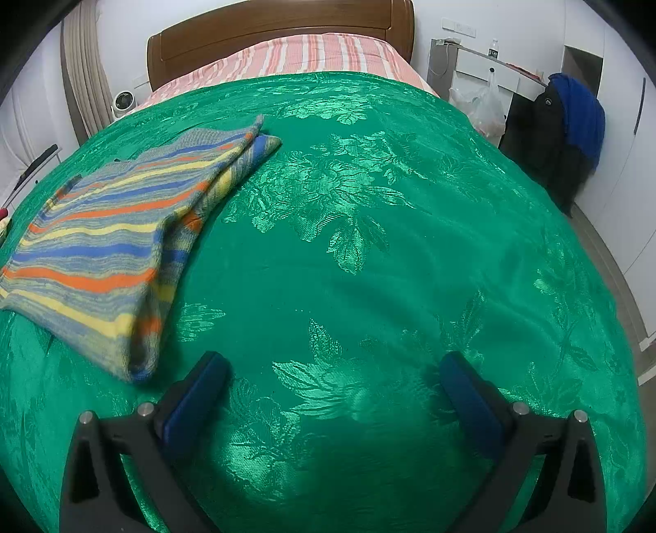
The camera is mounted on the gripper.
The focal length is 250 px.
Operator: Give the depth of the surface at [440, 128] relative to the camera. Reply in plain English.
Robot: It's about 25.4 cm away.
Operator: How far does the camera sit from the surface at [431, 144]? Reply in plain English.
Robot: 21.8 cm from the camera.
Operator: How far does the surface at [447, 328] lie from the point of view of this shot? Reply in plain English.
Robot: Its depth is about 10.5 cm.
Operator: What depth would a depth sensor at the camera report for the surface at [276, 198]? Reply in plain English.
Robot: Its depth is about 16.8 cm.
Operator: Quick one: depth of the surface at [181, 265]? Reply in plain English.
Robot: That's 13.1 cm.
